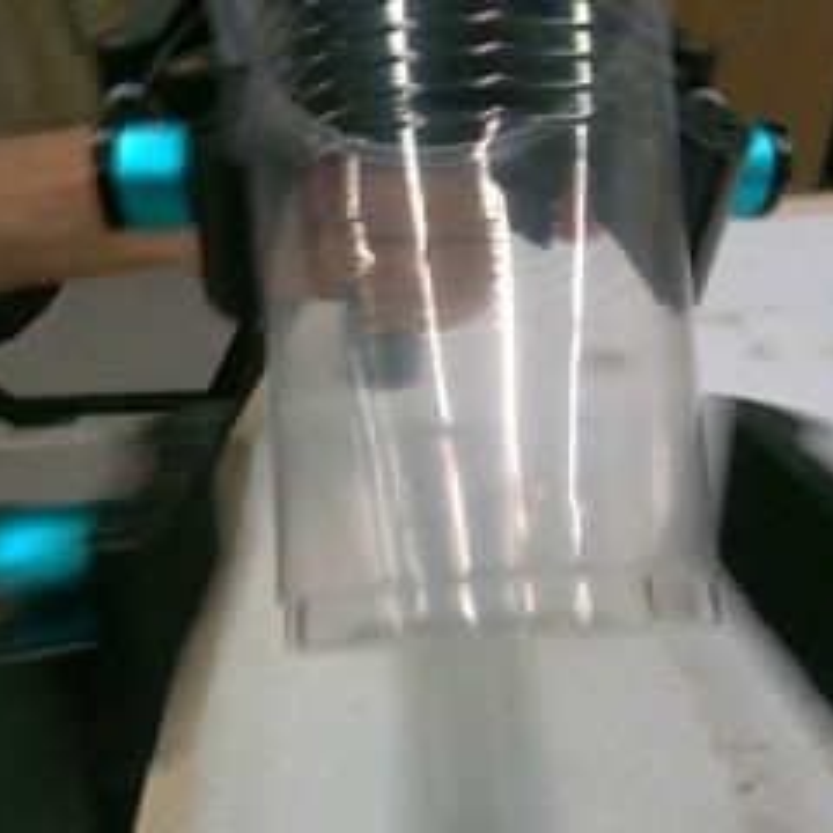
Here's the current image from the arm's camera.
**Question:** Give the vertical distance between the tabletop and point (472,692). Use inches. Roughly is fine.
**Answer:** 0 inches

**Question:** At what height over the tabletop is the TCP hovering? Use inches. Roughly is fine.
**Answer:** 5 inches

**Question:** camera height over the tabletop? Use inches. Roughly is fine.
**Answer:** 7 inches

